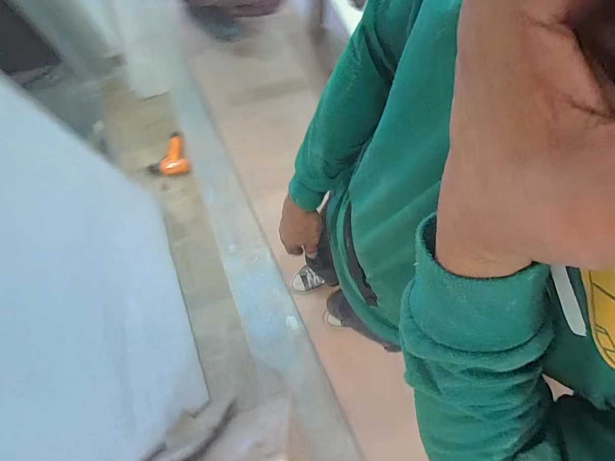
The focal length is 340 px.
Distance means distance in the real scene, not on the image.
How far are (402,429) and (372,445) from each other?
129 millimetres

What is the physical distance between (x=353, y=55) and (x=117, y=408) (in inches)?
38.41

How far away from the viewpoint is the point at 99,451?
791 mm

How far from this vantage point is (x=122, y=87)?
1.69 metres

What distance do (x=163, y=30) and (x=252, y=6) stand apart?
18.69 inches

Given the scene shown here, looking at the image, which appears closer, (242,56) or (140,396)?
(140,396)

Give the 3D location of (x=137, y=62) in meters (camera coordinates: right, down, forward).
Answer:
(-0.840, -0.828, 1.676)

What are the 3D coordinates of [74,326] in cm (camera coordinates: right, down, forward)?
(-59.8, 24.7, 87.2)

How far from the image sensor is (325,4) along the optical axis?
1238mm

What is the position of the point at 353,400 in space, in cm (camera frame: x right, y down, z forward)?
(18.3, 67.4, 134.4)

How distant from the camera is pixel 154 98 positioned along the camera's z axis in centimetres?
173.1

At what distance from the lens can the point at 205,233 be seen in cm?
155.5

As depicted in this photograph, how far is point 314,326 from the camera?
1.43m

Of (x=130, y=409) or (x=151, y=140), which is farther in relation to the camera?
(x=151, y=140)

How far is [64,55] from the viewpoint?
166.9cm

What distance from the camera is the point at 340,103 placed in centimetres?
41.3

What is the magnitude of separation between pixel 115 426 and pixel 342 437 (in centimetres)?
83.5

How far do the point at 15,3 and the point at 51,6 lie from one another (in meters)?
0.12

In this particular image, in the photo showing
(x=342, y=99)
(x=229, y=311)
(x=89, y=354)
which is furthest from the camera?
(x=229, y=311)

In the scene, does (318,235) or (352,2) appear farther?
(352,2)

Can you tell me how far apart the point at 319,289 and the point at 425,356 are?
122.7cm

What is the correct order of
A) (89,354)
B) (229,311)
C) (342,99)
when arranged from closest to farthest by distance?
(342,99) → (89,354) → (229,311)

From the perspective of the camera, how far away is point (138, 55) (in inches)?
65.73
